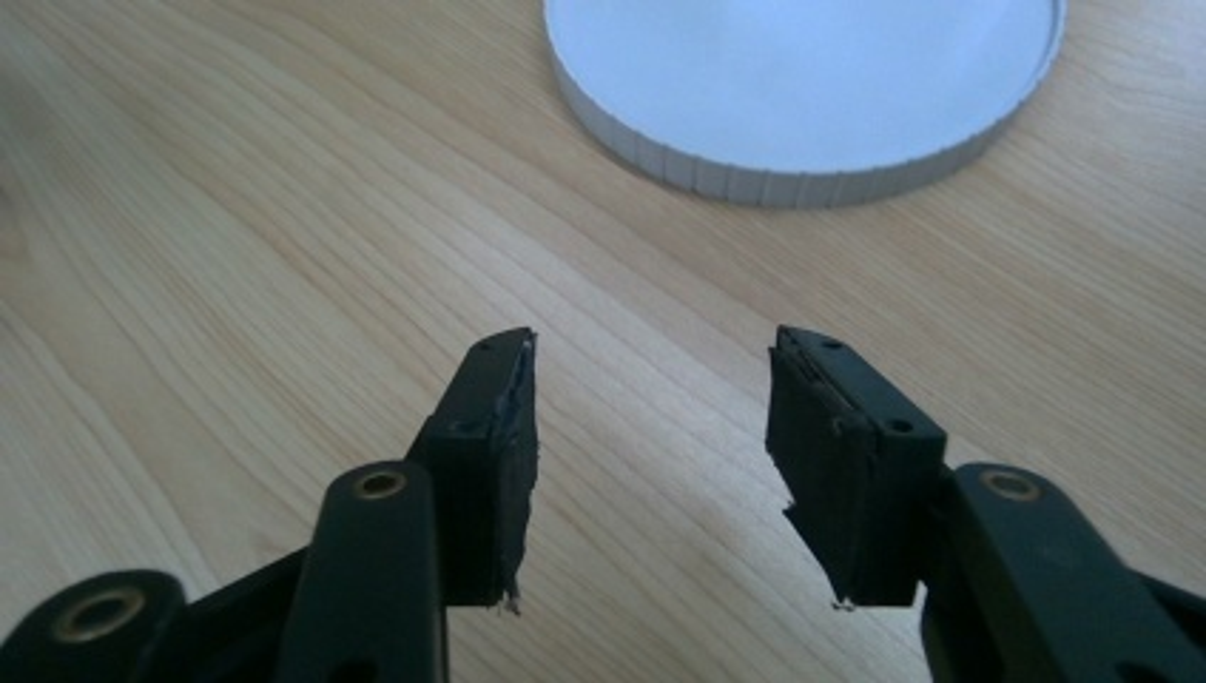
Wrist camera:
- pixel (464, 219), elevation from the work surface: 0 cm
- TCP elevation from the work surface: 5 cm
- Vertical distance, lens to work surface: 15 cm
